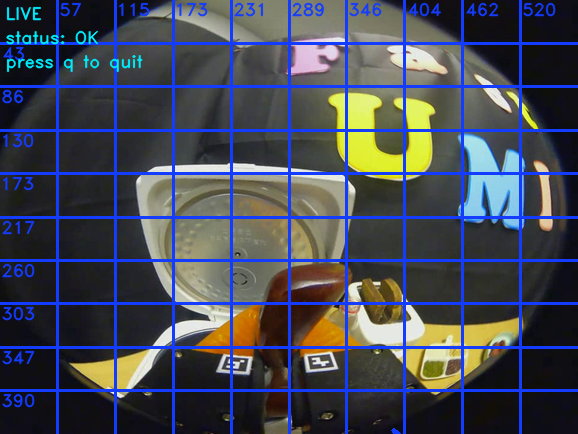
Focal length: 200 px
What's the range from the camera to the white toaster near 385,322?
24.2 centimetres
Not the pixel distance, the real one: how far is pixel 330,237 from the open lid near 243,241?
8.3 centimetres
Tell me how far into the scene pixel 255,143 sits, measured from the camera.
58.6 centimetres
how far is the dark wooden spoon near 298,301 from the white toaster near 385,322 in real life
28.7 centimetres
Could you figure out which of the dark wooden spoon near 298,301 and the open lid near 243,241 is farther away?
the open lid
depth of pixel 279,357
7.0 centimetres
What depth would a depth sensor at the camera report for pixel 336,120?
49.5 centimetres
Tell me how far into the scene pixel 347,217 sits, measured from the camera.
17.5 centimetres
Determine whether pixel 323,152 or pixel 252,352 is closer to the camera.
pixel 252,352
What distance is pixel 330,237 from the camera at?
18.5 centimetres
